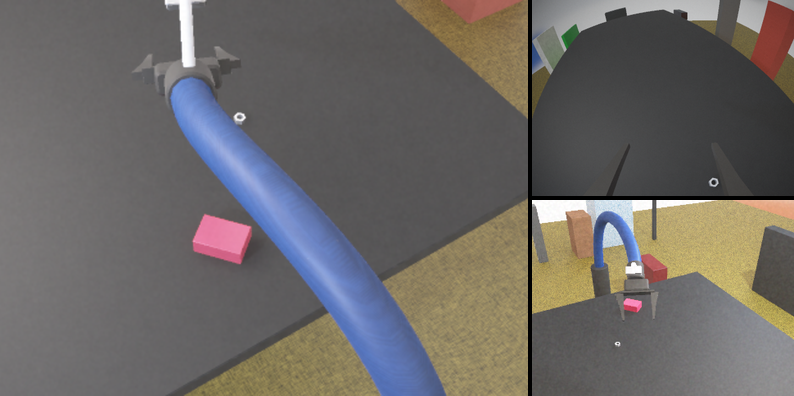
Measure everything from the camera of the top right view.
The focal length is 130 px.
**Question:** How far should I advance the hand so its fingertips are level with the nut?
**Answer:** 2.8cm

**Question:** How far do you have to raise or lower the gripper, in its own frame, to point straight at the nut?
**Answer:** 12.1cm down

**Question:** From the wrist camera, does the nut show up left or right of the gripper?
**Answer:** Right

